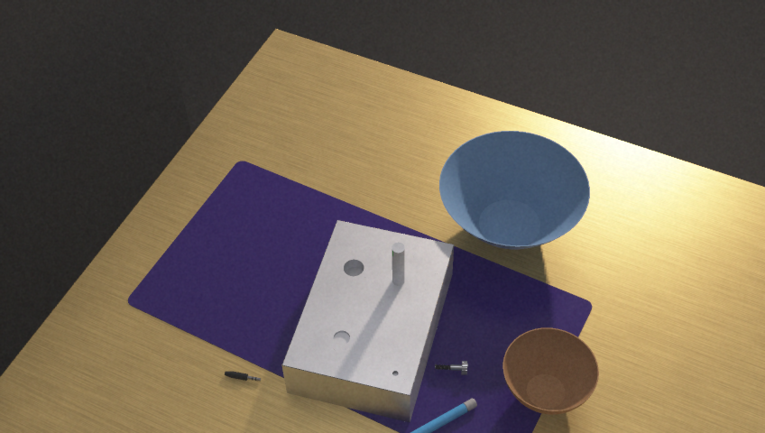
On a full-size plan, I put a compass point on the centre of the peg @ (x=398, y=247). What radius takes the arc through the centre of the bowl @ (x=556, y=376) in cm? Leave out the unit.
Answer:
17.4
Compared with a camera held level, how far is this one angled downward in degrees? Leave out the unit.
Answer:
52
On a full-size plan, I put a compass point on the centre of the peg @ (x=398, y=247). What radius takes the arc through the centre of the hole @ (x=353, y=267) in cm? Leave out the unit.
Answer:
4.8
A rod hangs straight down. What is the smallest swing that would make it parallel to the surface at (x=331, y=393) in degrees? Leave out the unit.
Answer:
0
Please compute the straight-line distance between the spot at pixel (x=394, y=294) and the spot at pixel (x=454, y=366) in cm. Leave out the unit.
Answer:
9.3
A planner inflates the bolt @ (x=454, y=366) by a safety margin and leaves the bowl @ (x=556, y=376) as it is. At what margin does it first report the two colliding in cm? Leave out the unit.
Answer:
4.4
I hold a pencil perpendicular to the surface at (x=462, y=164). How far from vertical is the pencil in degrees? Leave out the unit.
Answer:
57
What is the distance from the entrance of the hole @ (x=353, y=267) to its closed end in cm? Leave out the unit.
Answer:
1.4
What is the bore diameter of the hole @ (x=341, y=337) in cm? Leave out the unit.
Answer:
1.6
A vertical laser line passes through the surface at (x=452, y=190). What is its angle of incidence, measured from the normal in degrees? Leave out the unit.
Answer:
56
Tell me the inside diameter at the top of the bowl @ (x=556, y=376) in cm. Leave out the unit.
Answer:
8.8
